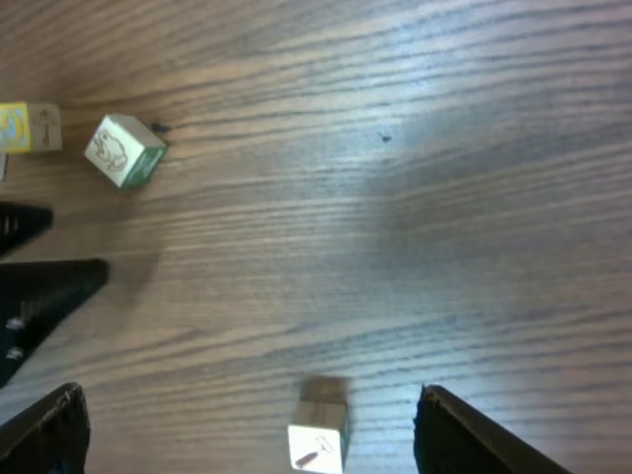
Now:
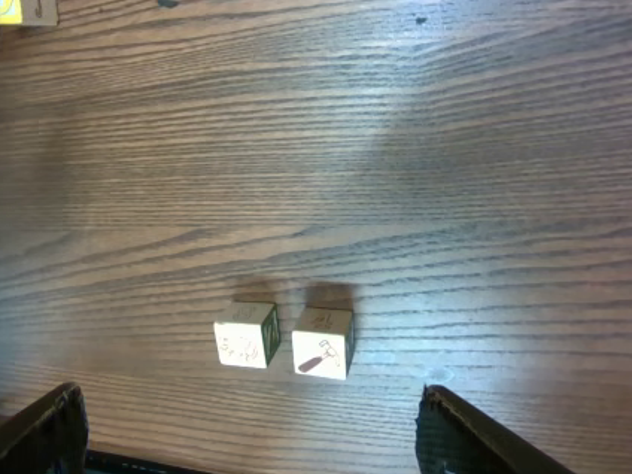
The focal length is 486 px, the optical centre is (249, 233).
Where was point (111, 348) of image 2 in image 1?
[112, 449]
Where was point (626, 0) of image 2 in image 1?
[559, 120]
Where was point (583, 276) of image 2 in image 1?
[561, 361]
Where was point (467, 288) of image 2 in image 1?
[454, 376]
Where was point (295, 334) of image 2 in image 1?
[291, 429]
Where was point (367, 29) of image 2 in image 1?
[340, 147]
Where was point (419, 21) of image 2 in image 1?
[385, 140]
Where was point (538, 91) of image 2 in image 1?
[496, 196]
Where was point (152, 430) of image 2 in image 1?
out of view
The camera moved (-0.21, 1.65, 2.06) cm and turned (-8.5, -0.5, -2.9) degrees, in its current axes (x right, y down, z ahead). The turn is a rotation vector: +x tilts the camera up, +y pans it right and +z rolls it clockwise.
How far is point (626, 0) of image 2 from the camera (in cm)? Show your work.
In image 1: (559, 120)
Lens distortion: small
Corrected for the turn = (559, 120) rotated by (8.5, 0.5, 2.9) degrees = (587, 57)
Disparity in y = 57 - 0 = 57 px
Pixels from centre = 57 - 233 = -176 px
Depth = (focal length · move down - pixels from centre · move ahead) / disparity = (486 · 1.65 - (-176) · 2.06) / 57 = (801.9 - (-362.56)) / 57 = 1164.46 / 57 = 20.4 cm
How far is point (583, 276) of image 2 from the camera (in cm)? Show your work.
In image 1: (561, 361)
Lens distortion: small
Corrected for the turn = (561, 361) rotated by (8.5, 0.5, 2.9) degrees = (553, 302)
Disparity in x = 553 - 583 = -30 px
Pixels from centre = 553 - 249 = 304 px
Depth = (focal length · move right - pixels from centre · move ahead) / disparity = (486 · (-0.21) - 304 · 2.06) / (-30) = (-102.06 - 626.24) / (-30) = -728.3 / (-30) = 24.3 cm
